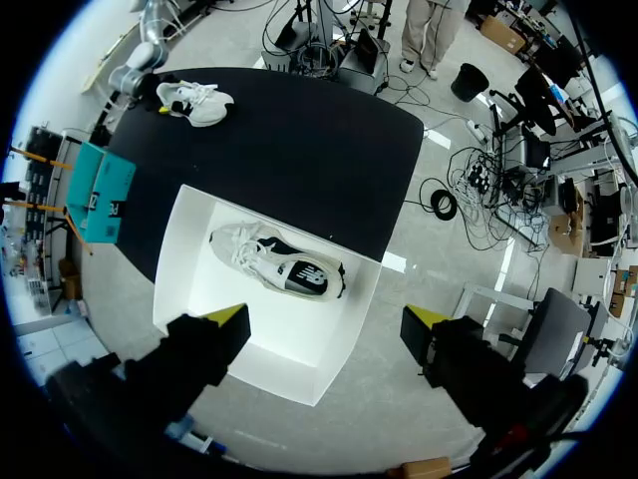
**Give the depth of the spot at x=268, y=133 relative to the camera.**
Roughly 45.6 cm

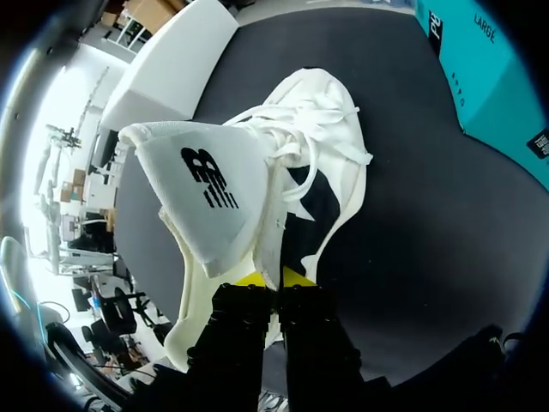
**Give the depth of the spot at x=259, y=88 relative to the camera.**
Roughly 22.6 cm

